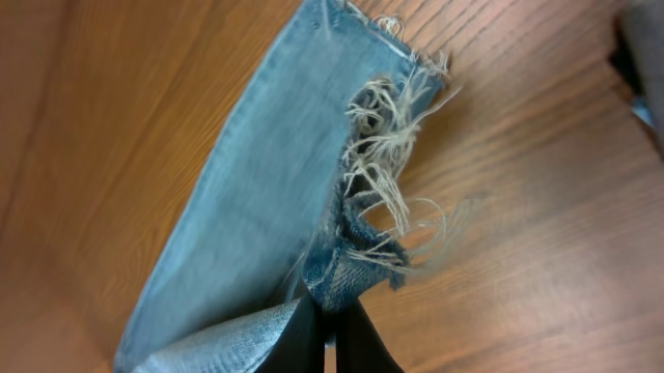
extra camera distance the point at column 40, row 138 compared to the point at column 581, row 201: 12.0 inches.
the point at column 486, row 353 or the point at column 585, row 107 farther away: The point at column 486, row 353.
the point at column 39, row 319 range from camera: 32.8 inches.
